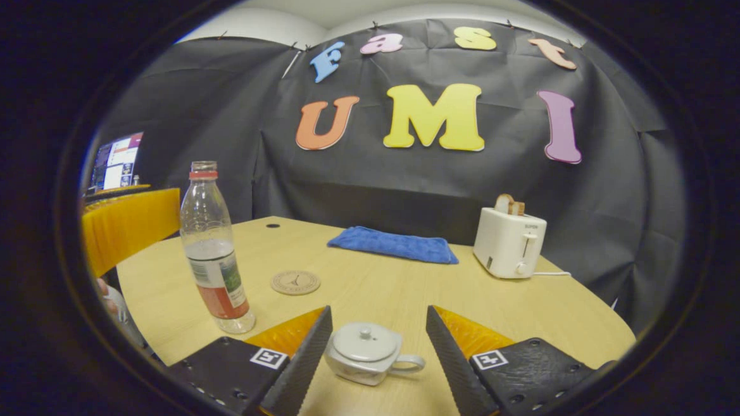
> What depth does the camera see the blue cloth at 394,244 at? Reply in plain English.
I'd estimate 57.7 centimeters.
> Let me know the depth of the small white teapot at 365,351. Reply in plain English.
Around 11.5 centimeters.
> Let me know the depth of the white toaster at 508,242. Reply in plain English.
It's roughly 37.7 centimeters from the lens.
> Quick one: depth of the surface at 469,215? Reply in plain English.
64.6 centimeters.
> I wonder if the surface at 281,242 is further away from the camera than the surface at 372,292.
Yes.
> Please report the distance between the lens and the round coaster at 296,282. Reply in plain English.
I'd estimate 33.0 centimeters.
